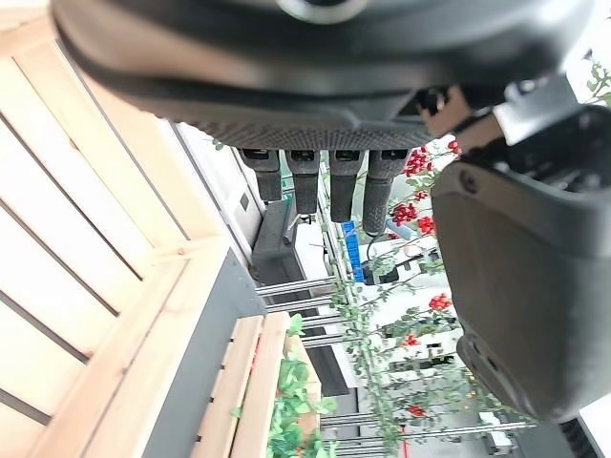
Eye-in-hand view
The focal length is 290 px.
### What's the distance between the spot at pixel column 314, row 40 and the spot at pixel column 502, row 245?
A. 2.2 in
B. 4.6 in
A

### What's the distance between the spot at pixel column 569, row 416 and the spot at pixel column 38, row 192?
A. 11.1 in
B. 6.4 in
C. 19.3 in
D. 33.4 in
C

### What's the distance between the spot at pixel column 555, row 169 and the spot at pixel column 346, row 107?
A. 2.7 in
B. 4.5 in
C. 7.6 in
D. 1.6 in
D

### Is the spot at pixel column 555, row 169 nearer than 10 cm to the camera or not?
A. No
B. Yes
B

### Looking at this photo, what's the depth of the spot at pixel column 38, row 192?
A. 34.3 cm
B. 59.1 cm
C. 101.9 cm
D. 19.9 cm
A

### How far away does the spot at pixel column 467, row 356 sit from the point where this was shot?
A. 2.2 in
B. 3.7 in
B

